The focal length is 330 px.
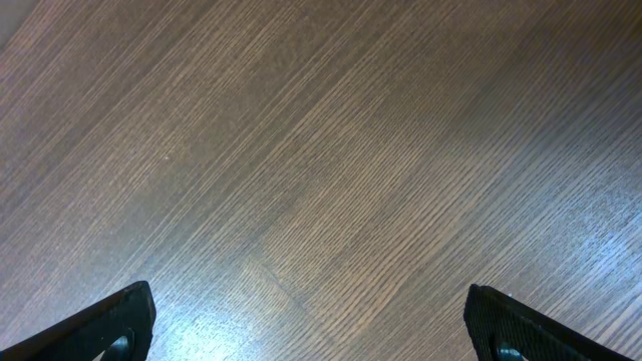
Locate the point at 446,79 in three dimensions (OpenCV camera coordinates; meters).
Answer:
(0.098, -0.076, 0.247)

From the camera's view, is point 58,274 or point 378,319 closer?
point 378,319

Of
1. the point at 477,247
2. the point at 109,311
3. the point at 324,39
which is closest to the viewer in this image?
the point at 109,311

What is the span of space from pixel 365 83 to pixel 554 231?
0.17 m

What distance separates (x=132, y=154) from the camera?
269mm

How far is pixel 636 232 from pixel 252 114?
11.50 inches

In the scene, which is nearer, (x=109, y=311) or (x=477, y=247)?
(x=109, y=311)

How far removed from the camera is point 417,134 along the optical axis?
0.25 metres

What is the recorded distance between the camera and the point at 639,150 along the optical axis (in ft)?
0.75

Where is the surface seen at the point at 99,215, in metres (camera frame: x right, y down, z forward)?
(-0.182, 0.030, 0.269)

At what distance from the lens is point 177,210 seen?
262mm

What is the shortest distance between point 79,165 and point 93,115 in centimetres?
4.4

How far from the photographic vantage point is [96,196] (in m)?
0.27

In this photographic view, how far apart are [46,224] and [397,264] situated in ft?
0.96

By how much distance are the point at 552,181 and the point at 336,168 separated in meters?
0.16

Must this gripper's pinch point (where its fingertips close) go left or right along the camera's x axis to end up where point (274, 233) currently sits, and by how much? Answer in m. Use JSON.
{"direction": "left", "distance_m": 0.034}

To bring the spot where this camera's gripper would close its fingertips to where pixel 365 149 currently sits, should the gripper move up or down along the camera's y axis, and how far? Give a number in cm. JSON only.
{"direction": "up", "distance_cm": 5.7}

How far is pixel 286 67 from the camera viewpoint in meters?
0.26

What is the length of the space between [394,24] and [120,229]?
0.28 meters

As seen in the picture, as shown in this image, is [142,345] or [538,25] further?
[538,25]

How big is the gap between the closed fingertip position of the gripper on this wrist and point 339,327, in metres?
0.17

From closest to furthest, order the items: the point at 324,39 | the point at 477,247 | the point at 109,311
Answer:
the point at 109,311
the point at 477,247
the point at 324,39

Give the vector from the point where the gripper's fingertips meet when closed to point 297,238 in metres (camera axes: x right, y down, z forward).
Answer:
(-0.016, 0.010, 0.156)

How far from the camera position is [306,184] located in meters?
0.25

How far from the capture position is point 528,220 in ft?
0.77

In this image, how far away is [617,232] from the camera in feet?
0.75

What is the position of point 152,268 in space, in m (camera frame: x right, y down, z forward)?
(-0.133, 0.072, 0.261)
